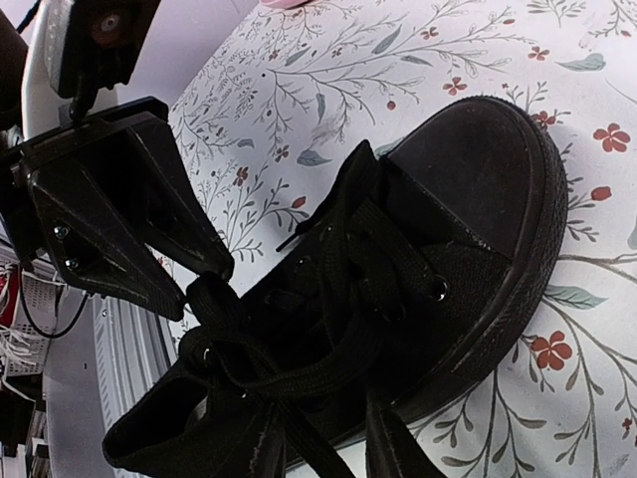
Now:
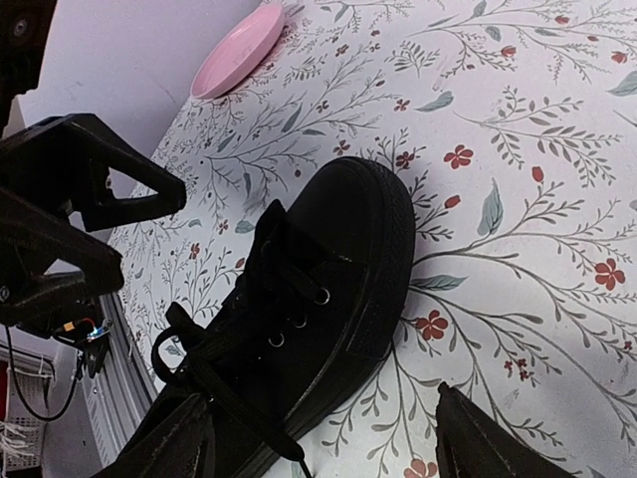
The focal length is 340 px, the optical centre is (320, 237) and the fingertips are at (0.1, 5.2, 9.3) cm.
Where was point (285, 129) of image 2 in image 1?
[376, 51]
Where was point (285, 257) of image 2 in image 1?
[389, 222]
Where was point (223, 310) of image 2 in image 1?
[277, 271]
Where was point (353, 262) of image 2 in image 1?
[493, 252]
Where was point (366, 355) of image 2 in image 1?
[470, 378]
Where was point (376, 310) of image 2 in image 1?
[505, 325]
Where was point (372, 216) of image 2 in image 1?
[531, 192]
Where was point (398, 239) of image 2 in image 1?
[555, 233]
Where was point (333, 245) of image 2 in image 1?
[468, 221]
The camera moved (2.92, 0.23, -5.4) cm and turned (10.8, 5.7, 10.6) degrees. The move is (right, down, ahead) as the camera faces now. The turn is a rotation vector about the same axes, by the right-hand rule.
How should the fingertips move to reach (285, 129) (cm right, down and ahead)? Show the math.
Match in image 1: (376, 51)
Lens distortion: too large to triangulate
Estimated depth ≈ 30.5 cm
Right of the camera ≈ -3.2 cm
Down from the camera ≈ -10.0 cm
From the fingertips = (right, down, depth) − fingertips = (-3.2, -10.0, 30.5) − (0.1, 5.2, 9.3) = (-3.3, -15.2, 21.2) cm
Would the fingertips close on that exact spot? no
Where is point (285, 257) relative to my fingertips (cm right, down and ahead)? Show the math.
Match in image 1: (389, 222)
Lens distortion: small
With the camera's turn undone = (389, 222) rotated by (-10.8, -5.7, -10.6) degrees = (357, 277)
Disparity in x = 357 − 285 = 72 px
Pixels from centre = 357 − 320 = 37 px
Depth = (focal length × move right − pixels from centre × move ahead) ÷ disparity = (340 × 2.92 − 37 × (-5.4)) ÷ 72 = (992.8 − (-199.8)) ÷ 72 = 1192.6 ÷ 72 = 16.6 cm
Right of the camera = (x − centre x) × depth ÷ focal length = (285 − 320) × 16.6 ÷ 340 = -1.7 cm
Down from the camera = (y − centre y) × depth ÷ focal length = (257 − 237) × 16.6 ÷ 340 = 1.0 cm
From the fingertips = (right, down, depth) − fingertips = (-1.7, 1.0, 16.6) − (0.1, 5.2, 9.3) = (-1.8, -4.2, 7.3) cm
Would the fingertips close on that exact spot? no
